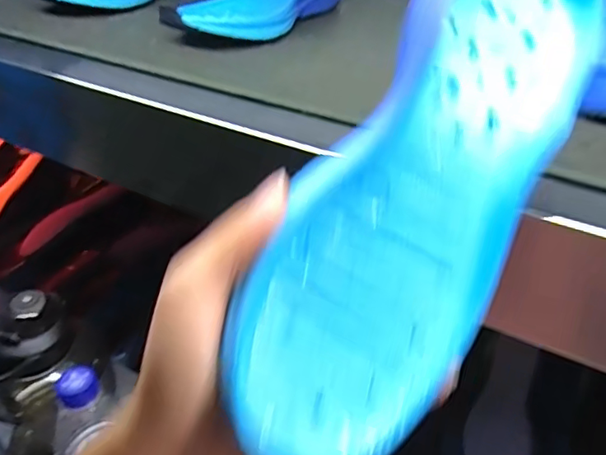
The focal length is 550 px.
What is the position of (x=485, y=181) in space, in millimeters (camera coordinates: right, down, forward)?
(80, -20, 238)

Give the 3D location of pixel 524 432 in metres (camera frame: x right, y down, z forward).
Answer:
(0.269, 0.249, 0.670)

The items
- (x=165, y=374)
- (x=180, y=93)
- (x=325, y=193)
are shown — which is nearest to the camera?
(x=165, y=374)

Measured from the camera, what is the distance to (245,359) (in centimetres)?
19.3

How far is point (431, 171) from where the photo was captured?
9.22 inches

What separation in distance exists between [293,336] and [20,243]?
95.4 centimetres

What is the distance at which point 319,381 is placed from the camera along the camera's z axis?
21.0 centimetres

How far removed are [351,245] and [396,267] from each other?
2.3 centimetres

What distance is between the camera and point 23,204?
105.4cm

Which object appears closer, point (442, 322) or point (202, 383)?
point (202, 383)

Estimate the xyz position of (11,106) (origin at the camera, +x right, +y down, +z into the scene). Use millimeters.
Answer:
(-270, -112, 511)

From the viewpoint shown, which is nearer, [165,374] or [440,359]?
[165,374]

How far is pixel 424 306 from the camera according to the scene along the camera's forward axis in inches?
9.17

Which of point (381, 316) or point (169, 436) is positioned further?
point (381, 316)

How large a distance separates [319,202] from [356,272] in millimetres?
33

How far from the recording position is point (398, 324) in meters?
0.23

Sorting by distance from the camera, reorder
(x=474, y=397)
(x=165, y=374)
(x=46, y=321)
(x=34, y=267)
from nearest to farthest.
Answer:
(x=165, y=374)
(x=46, y=321)
(x=474, y=397)
(x=34, y=267)

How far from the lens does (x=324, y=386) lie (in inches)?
8.29

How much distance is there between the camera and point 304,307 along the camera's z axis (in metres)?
0.21

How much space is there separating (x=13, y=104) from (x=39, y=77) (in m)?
0.05

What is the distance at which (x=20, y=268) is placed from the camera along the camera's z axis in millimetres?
970

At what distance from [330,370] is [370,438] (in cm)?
2.9

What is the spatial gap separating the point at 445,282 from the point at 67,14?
0.57 meters
